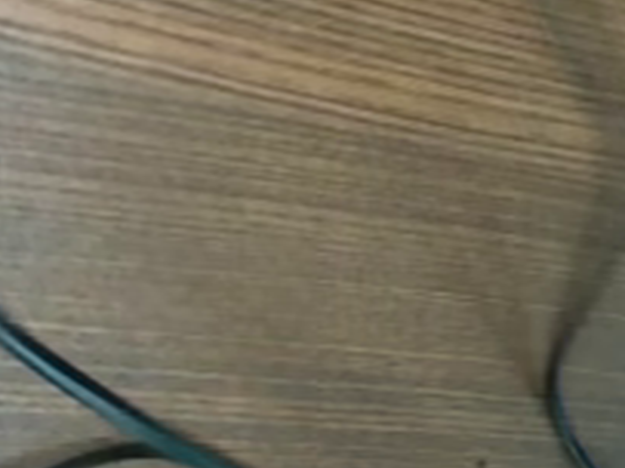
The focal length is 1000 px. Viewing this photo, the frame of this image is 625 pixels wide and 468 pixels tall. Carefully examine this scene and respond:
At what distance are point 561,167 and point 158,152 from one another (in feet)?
0.307

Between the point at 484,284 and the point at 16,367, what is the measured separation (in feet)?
0.346

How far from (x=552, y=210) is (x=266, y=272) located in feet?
0.231

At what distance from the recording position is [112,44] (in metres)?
0.223

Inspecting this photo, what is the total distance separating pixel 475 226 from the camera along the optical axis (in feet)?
0.783

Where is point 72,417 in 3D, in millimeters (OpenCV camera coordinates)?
(-51, 40, 229)

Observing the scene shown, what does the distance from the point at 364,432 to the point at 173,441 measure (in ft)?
0.143

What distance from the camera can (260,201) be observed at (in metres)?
0.231

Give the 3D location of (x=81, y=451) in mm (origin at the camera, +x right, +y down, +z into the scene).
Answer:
(-49, 48, 230)

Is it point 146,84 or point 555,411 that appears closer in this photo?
point 146,84

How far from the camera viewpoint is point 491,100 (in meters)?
0.236

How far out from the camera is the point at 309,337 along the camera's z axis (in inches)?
9.27

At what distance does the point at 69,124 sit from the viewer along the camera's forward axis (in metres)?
0.224

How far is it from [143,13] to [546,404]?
0.131 meters

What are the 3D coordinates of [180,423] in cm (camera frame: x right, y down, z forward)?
(-2.9, 4.3, 23.3)

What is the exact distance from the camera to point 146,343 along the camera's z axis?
0.755ft

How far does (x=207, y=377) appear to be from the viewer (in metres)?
0.233

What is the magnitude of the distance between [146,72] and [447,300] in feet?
0.276

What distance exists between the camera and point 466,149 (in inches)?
9.31
